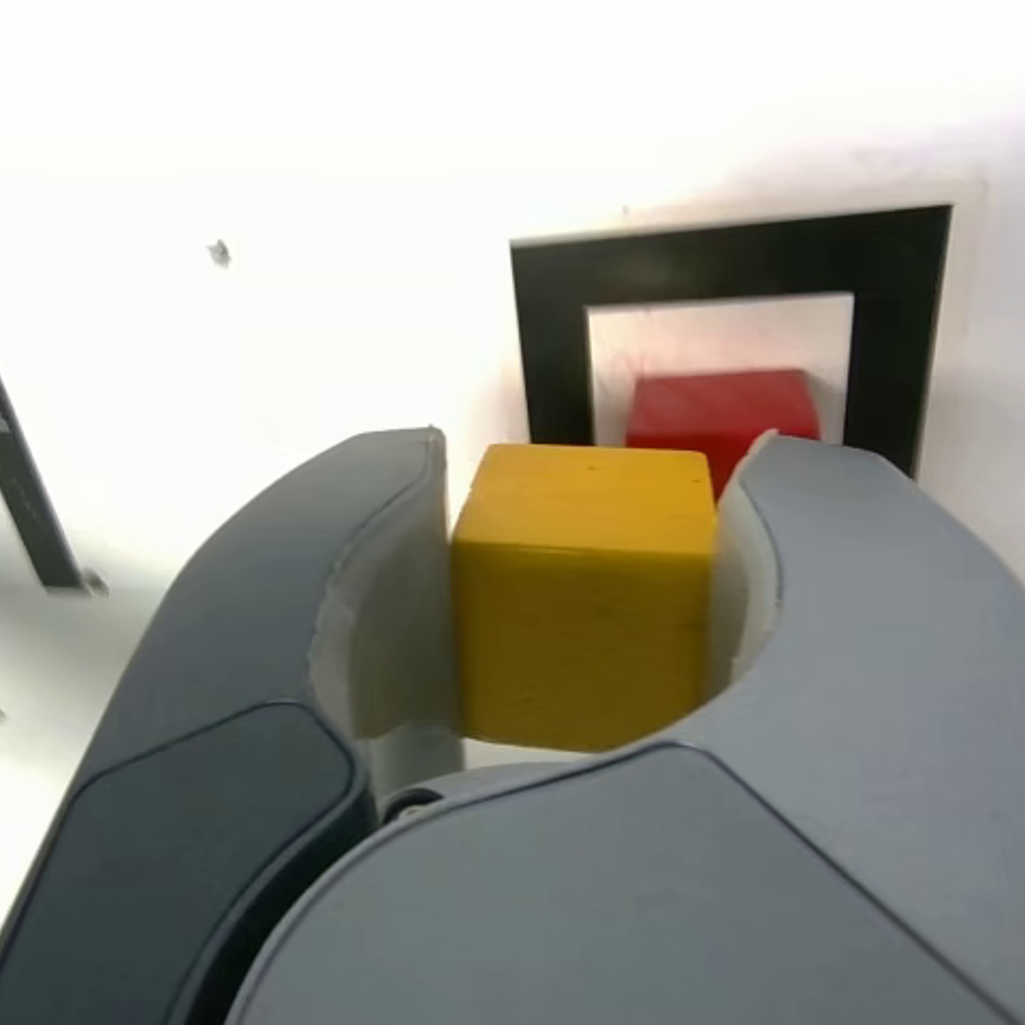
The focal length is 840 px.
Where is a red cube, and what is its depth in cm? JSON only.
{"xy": [714, 415], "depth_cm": 18.6}
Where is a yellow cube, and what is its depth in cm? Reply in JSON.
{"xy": [558, 577], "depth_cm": 12.1}
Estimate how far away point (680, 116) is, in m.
0.184
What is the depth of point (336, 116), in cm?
20.3
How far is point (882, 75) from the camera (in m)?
0.171
